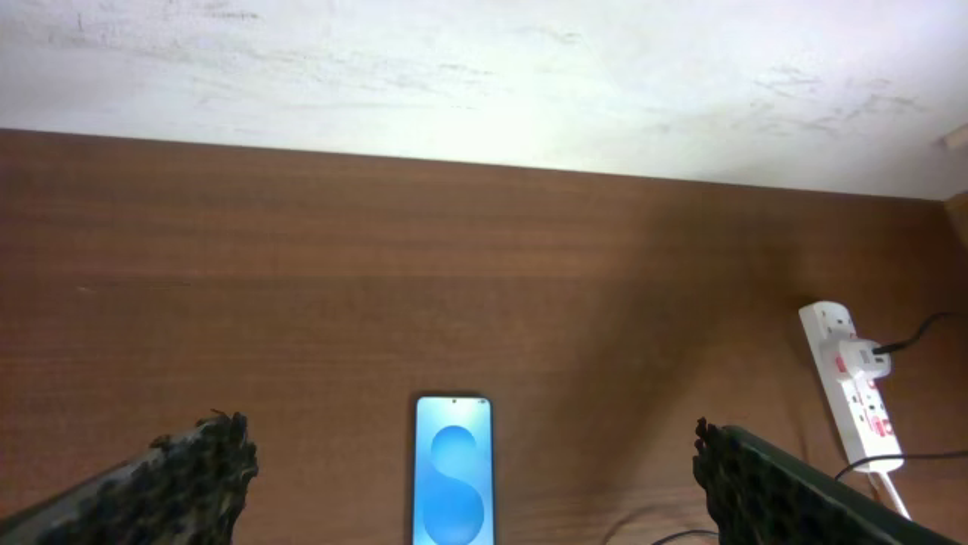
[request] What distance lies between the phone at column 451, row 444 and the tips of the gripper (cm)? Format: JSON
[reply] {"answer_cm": 38.8}
